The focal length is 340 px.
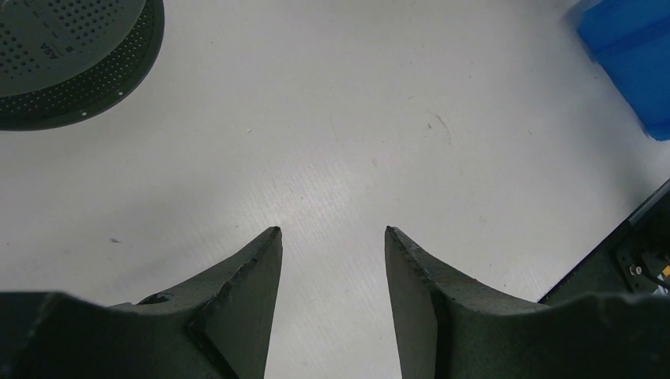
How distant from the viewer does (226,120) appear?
0.293 m

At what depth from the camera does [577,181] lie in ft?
1.416

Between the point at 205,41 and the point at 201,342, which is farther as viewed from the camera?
the point at 205,41

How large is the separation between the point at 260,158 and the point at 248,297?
22.0cm

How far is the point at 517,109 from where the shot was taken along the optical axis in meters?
0.410

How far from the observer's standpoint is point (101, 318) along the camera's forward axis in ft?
0.131

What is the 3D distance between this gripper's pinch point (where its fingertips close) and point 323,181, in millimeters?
171

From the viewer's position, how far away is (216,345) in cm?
6.8

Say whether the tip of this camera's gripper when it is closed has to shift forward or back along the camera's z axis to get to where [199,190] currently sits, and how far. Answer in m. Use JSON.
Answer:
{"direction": "forward", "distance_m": 0.131}

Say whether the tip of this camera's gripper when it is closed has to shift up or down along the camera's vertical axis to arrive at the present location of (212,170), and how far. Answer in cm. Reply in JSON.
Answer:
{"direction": "up", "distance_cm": 3.8}

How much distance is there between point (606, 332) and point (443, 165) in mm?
345

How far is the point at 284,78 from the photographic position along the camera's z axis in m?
0.315

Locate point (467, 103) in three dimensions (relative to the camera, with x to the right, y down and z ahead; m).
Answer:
(0.143, -0.101, 0.385)

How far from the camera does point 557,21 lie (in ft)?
1.481

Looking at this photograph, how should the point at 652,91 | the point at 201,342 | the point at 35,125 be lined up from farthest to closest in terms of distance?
the point at 652,91, the point at 35,125, the point at 201,342

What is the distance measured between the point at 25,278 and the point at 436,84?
1.293 feet

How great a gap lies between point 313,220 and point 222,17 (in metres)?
0.197

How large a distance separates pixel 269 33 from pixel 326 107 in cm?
8.5

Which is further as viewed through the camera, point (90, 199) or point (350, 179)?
point (350, 179)

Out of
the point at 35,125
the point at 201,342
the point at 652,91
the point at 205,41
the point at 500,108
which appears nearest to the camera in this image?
the point at 201,342

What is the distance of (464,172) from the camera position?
37.3cm

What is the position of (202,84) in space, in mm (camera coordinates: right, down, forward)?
(-116, -92, 289)

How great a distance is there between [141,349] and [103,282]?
254mm

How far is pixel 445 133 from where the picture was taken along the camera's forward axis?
36.9cm

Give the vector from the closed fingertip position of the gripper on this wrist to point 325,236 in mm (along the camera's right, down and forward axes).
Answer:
(-12, 21, 163)

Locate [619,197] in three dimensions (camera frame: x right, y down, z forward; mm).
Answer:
(375, 6, 455)

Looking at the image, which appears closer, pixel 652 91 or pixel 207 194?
pixel 207 194
